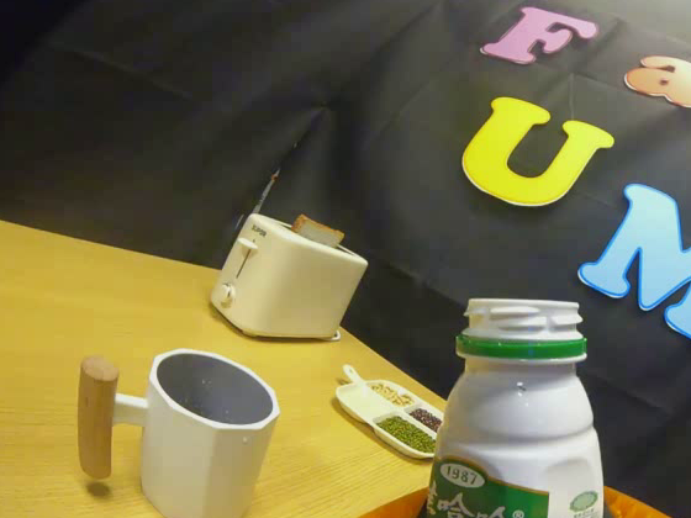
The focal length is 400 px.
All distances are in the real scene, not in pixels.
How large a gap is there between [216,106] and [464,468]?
1.033 m

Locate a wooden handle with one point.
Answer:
(96, 417)

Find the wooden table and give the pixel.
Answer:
(27, 306)

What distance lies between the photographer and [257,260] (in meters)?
0.545

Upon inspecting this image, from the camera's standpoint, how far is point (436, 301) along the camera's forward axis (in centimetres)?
79.0

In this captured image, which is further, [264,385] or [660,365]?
[660,365]

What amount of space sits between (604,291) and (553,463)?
2.238 ft

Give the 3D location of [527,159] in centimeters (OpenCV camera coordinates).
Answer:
(36.1, -25.6, 77.9)

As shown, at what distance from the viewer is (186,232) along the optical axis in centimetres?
101.3

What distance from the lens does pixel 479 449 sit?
0.088 meters

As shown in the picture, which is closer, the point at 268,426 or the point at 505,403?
the point at 505,403

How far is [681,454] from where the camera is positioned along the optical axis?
450 mm

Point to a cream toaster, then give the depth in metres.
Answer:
[285, 278], 0.549 metres

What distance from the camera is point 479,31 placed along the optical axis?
983 mm

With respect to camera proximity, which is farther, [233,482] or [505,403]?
[233,482]

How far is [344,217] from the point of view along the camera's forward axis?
3.191 feet

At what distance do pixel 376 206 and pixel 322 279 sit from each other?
391 millimetres

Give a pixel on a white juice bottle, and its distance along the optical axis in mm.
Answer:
[513,492], 78 mm

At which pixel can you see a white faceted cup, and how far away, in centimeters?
[210,439], 17.5 centimeters

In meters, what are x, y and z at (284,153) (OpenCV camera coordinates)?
(-0.195, -0.340, 1.123)

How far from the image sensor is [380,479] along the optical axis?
316 mm

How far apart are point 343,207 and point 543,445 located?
36.42 inches
